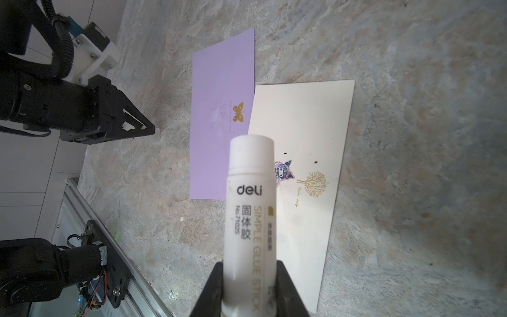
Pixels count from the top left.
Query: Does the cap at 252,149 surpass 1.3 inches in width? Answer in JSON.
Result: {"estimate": false}
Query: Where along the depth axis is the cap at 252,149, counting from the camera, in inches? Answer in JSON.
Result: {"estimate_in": 3.2}
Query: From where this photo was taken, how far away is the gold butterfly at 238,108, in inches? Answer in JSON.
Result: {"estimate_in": 9.6}
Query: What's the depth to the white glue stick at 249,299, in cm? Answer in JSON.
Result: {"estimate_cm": 7.0}
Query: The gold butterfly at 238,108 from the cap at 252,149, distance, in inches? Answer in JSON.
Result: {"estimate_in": 7.1}
